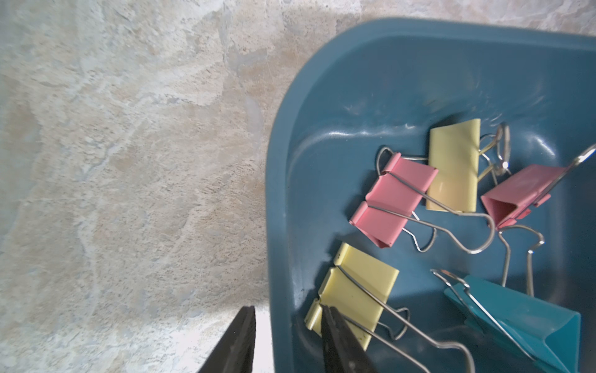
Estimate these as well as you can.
Query: Checking: how far is the teal binder clip @ <535, 328> from my camera right now? Reply in plain English.
Result: From the viewpoint of this photo, the teal binder clip @ <535, 328> is 11 cm away.
Query: Please report the distance between the lens and the pink clip @ <390, 196>. Reply in plain English.
Result: The distance from the camera to the pink clip @ <390, 196> is 12 cm.
Query: Aligning with the pink clip @ <390, 196>. Lateral correction? Vertical correction? Reply in plain English.
Result: To face the pink clip @ <390, 196> head-on, the hand should translate 6 cm right and 3 cm up.
Query: is the teal binder clip @ <535, 328> on the gripper's right side
Result: yes
